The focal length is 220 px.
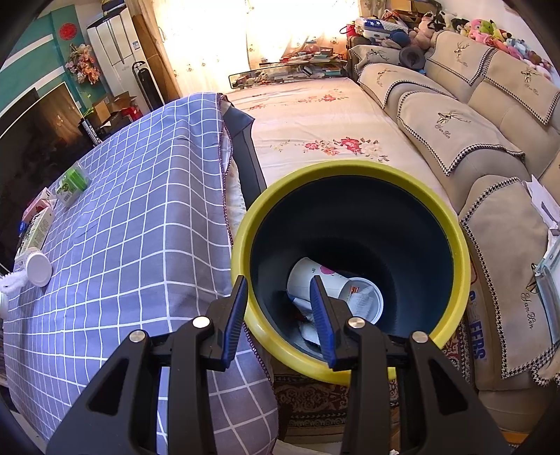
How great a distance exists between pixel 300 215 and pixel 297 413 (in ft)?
2.40

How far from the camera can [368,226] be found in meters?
0.28

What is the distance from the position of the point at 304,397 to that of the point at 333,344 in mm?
761

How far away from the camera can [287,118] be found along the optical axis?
4.233 ft

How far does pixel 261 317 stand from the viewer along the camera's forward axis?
162mm

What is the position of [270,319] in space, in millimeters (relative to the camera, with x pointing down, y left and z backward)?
(78, 7, -176)

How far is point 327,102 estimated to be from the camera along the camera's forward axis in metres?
1.39

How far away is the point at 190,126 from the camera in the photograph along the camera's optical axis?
0.29m

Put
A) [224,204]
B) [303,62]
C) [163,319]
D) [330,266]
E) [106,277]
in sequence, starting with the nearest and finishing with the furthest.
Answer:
[163,319] < [106,277] < [224,204] < [330,266] < [303,62]

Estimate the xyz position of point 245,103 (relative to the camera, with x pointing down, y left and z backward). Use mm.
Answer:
(-1097, 287, -1630)

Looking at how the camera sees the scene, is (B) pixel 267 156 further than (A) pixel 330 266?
Yes

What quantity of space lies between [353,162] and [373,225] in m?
0.09

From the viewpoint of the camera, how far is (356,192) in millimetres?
252

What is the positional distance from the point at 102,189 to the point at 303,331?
0.38m

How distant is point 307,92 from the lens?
1.56 m

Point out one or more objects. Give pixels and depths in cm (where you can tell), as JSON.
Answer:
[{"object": "green box", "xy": [71, 186]}, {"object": "white paper cup", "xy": [308, 276]}, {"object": "yellow-rimmed bin", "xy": [350, 245], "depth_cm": 31.1}, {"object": "round white container", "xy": [365, 301], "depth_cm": 31.4}]

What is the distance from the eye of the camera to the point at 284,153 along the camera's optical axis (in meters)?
1.05

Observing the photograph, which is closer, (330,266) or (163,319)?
(163,319)
